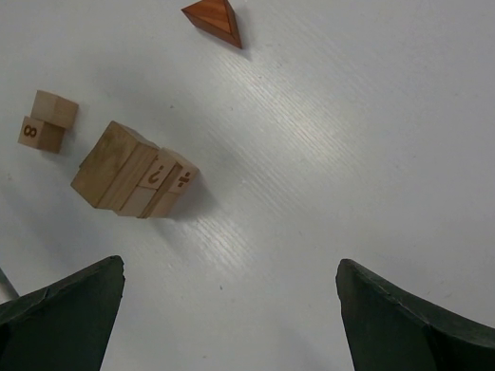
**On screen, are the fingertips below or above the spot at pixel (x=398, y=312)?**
Above.

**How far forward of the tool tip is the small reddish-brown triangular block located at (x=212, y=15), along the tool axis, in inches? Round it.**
10 inches.

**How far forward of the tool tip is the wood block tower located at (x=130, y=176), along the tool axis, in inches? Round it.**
5 inches.

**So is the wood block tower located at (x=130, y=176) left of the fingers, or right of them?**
Left.

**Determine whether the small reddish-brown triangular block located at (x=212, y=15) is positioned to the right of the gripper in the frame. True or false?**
False.

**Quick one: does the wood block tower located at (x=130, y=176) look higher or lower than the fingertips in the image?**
Higher.

